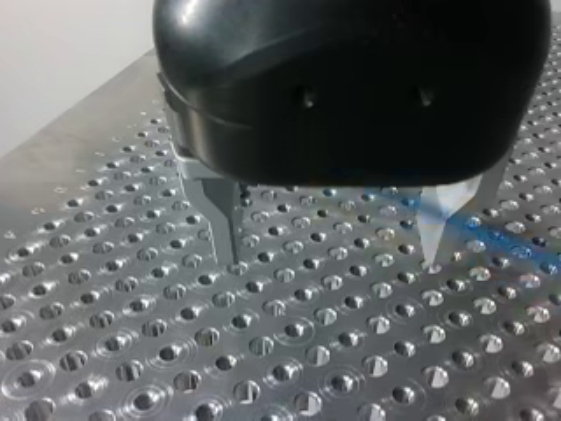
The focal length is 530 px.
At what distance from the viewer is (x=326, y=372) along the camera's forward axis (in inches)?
7.05

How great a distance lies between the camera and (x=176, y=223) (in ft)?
0.82

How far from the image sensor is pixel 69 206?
10.38 inches

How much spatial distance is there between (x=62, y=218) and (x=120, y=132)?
9.4 cm

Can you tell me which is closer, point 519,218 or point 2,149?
point 519,218

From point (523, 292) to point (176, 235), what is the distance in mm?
151

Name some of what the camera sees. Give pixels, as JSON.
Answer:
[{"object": "cable", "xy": [547, 260]}]

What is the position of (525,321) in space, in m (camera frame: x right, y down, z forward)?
(0.093, 0.043, 0.201)

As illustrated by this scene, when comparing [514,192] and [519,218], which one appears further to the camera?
[514,192]

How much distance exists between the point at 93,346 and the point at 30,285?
0.05 m

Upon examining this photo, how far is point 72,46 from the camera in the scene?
1285mm

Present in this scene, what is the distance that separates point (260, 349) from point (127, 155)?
0.539 feet

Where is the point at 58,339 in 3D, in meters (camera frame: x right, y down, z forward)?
(-0.079, 0.046, 0.190)

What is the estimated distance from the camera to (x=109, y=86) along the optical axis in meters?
0.39

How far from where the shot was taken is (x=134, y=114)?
0.35m

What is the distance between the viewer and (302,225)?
0.835 feet

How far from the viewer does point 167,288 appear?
21.4 cm
